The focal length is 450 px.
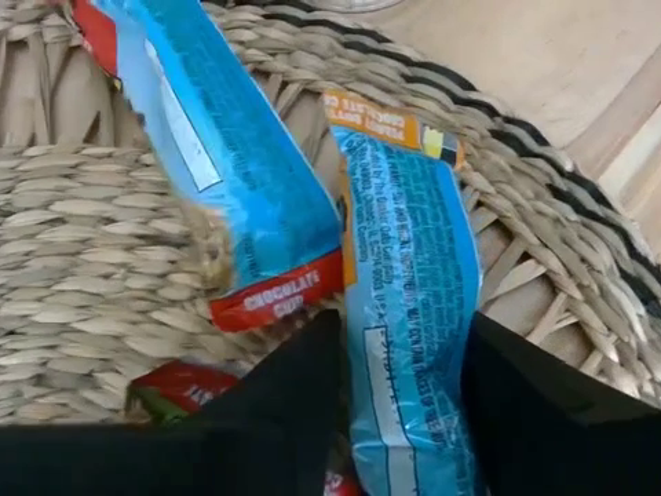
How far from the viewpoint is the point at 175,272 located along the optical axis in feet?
0.389

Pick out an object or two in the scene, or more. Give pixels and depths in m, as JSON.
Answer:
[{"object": "bright blue bar", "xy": [409, 262], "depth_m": 0.091}]

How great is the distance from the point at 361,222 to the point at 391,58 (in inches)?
2.70

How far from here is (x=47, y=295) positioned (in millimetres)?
118

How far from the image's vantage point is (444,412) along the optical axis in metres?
0.084

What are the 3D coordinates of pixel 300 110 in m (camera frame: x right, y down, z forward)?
(-0.009, -0.041, 0.134)

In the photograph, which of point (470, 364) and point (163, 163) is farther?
point (163, 163)

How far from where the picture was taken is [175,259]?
0.120m

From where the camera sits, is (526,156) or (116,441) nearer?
(116,441)

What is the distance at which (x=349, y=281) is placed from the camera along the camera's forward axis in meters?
0.093

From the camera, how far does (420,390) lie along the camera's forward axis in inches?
3.33

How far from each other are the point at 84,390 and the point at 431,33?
0.143 m

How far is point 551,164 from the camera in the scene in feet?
0.412

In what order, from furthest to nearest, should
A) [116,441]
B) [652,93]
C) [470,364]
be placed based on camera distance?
[652,93]
[470,364]
[116,441]

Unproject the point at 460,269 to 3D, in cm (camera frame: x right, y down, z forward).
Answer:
(2.7, 0.4, 9.2)

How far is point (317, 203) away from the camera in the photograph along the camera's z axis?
106mm

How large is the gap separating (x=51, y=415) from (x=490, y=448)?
100 mm
